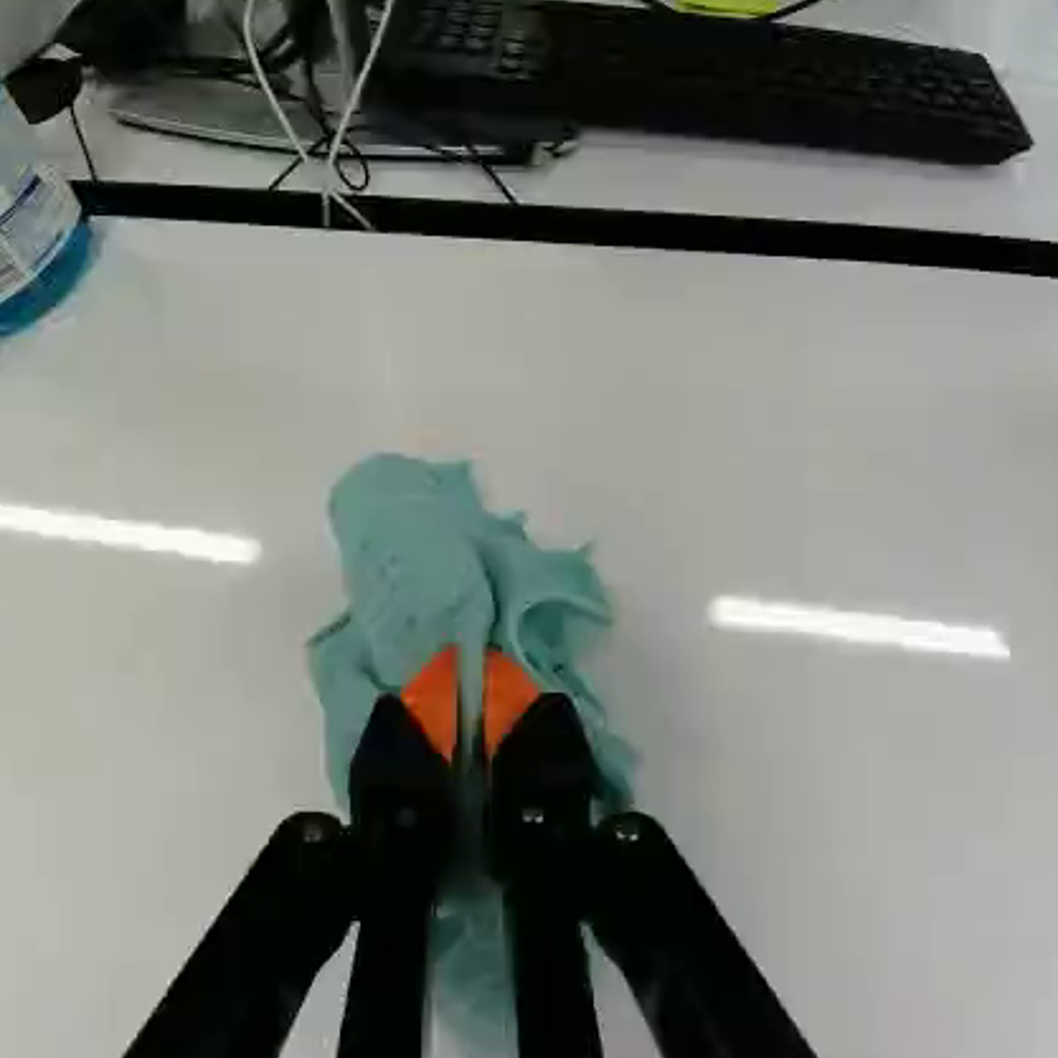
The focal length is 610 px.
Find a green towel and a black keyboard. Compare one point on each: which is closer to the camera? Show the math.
Green towel: pixel (445, 574), depth: about 19.5 cm
Black keyboard: pixel (468, 54), depth: about 40.5 cm
Compare the depths: 19.5 < 40.5
Closer: green towel
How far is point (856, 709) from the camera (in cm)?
27.1
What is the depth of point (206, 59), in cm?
40.9
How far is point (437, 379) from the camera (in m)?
0.35
